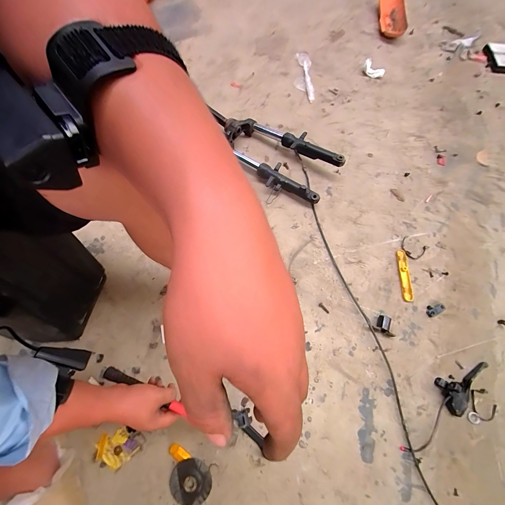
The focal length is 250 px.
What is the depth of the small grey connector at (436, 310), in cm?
67.9
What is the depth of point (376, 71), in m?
0.986
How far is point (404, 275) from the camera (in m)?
0.709
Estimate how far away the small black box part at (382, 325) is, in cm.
65.4
